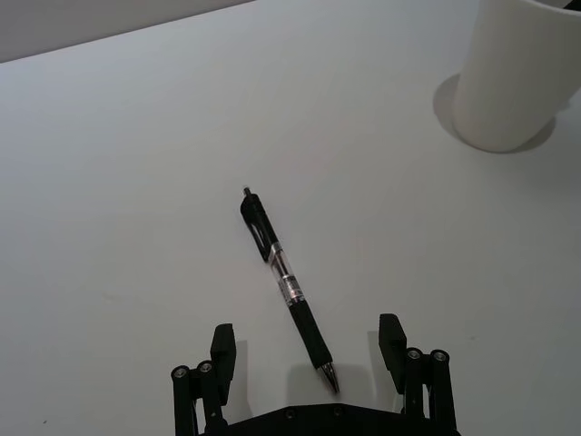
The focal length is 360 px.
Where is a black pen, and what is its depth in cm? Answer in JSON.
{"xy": [282, 277], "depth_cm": 22.2}
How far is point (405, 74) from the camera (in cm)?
31.8
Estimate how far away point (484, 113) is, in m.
0.245
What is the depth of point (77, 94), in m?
0.317
